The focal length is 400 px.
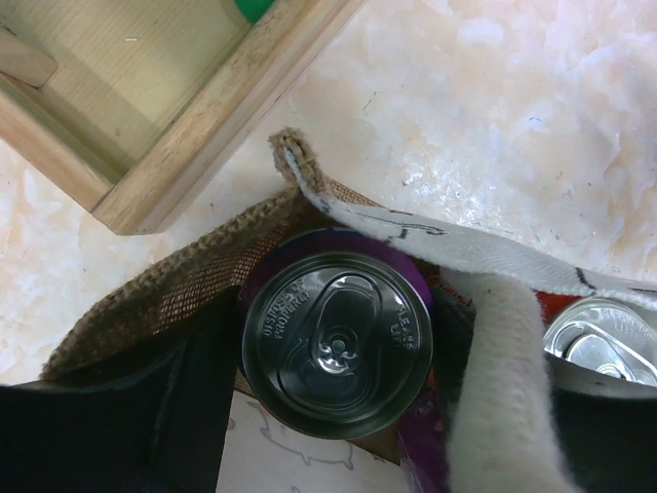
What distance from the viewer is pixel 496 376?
0.214 ft

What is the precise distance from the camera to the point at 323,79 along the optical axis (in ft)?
0.720

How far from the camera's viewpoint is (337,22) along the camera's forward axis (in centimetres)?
19.9

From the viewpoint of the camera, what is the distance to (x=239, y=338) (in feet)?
0.318

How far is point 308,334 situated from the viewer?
0.098 metres

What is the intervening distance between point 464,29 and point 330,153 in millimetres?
102

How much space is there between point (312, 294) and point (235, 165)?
14.4cm

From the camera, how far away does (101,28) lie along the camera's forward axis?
207 mm

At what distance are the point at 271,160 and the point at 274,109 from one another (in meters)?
0.028

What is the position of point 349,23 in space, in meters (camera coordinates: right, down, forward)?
(0.009, -0.122, 0.218)

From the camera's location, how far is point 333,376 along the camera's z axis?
0.099m

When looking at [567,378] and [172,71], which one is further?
[172,71]

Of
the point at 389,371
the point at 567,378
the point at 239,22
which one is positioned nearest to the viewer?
the point at 567,378

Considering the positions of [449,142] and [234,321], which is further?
[449,142]

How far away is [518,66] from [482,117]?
3.5cm

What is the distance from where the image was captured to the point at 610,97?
22.8 cm

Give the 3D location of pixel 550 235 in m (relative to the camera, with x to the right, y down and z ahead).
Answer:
(0.126, -0.007, 0.232)

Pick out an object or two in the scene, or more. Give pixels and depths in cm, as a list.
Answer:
- canvas bag (175, 288): 10.6 cm
- beverage can (337, 344): 9.8 cm
